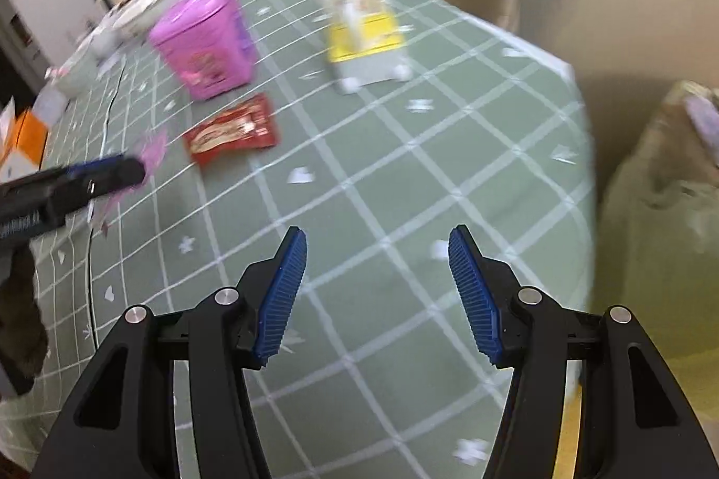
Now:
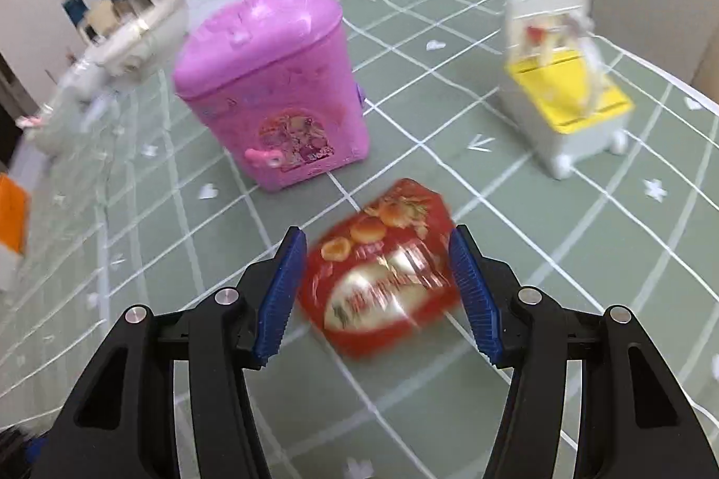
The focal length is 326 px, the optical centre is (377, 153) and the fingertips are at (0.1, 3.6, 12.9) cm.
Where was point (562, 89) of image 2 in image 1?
[355, 37]
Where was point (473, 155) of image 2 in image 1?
[301, 81]
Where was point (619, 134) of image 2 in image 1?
[401, 67]
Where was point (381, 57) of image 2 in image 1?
[285, 28]
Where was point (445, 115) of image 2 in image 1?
[298, 60]
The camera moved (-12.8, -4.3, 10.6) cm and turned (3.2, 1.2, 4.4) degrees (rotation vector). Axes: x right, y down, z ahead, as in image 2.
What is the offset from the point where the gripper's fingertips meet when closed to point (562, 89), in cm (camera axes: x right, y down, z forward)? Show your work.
Same point in image 1: (355, 37)
Lens distortion: too large to triangulate
Estimated depth ≈ 14.8 cm
Right of the camera ≈ 9.7 cm
Down from the camera ≈ -3.3 cm
From the fingertips = (right, down, depth) - fingertips = (9.7, -3.3, 14.8) - (0.1, 3.6, 12.9) = (9.6, -6.9, 1.9) cm
Would closing now pinch that exact spot? no
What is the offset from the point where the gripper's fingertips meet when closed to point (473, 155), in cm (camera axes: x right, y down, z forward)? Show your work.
Same point in image 1: (301, 81)
Lens distortion: small
With the camera's turn undone = (301, 81) rotated by (-3.2, -1.2, -4.4) degrees = (290, 106)
Shift in x = 290 - 473 = -183 px
Pixels from centre = 290 - 377 = -87 px
Depth = (focal length · move right - pixels from centre · move ahead) / shift = (326 · (-12.8) - (-87) · 10.6) / (-183) = (-4172.8 - (-922.2)) / (-183) = -3250.6 / (-183) = 17.8 cm
Right of the camera ≈ 5.4 cm
Down from the camera ≈ 0.1 cm
From the fingertips = (right, down, depth) - fingertips = (5.4, 0.1, 17.8) - (0.1, 3.6, 12.9) = (5.3, -3.5, 4.9) cm
Would closing now pinch that exact spot? no
